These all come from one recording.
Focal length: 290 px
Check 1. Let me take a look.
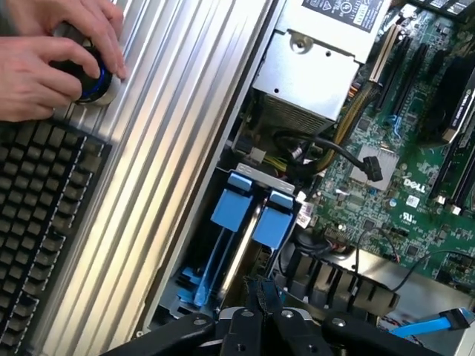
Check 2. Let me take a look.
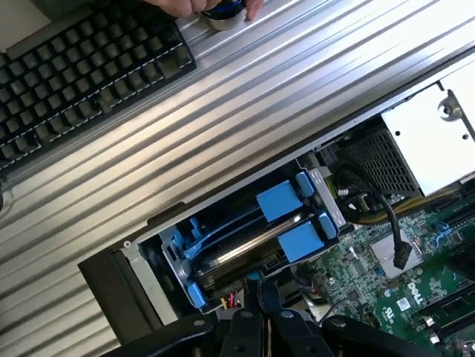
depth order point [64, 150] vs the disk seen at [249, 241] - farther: point [64, 150]
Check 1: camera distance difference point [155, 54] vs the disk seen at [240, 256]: 6.2 inches
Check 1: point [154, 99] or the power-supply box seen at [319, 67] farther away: point [154, 99]
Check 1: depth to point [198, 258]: 10.1 inches
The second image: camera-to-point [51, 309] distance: 14.9 inches
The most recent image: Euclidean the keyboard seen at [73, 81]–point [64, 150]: 3.6 inches
